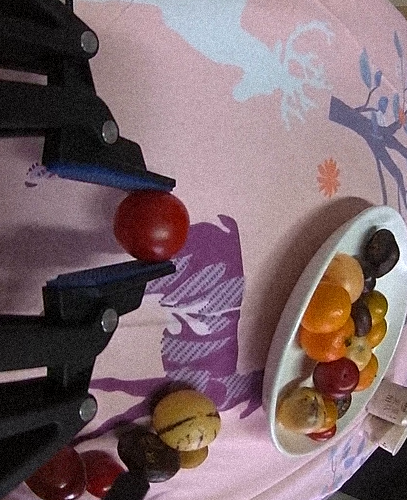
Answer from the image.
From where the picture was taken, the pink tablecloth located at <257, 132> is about 18 cm away.
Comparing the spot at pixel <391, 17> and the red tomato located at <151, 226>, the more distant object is the spot at pixel <391, 17>.
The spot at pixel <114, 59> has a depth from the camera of 12 cm.
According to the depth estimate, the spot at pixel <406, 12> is 69 cm from the camera.
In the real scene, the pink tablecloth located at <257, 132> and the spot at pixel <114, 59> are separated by 10 cm, point to point.
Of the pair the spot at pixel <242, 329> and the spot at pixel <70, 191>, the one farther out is the spot at pixel <242, 329>.
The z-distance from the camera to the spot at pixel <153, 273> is 11 cm.
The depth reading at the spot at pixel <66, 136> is 7 cm.
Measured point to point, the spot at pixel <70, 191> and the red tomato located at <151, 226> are 5 cm apart.
